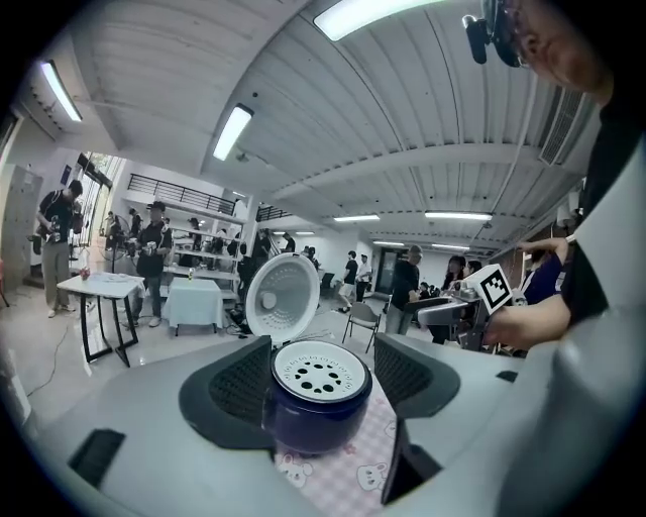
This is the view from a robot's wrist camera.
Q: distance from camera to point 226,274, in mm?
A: 3102 mm or so.
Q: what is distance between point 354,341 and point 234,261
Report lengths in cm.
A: My estimate is 296.1 cm.
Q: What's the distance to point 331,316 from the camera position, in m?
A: Approximately 3.625 m.
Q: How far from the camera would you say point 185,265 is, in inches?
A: It's about 101.4 in away.
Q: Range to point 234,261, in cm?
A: I'd estimate 315.0 cm.
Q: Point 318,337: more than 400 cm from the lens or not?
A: No.
